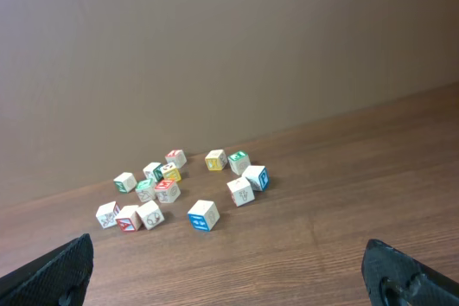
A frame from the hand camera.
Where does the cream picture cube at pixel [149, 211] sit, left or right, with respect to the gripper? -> left
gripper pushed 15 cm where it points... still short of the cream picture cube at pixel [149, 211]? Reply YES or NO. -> YES
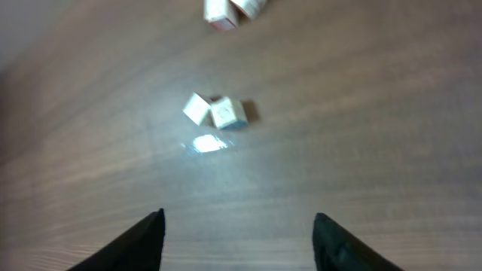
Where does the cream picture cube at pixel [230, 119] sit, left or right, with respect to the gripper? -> left
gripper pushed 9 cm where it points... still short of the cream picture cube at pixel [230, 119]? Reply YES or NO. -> YES
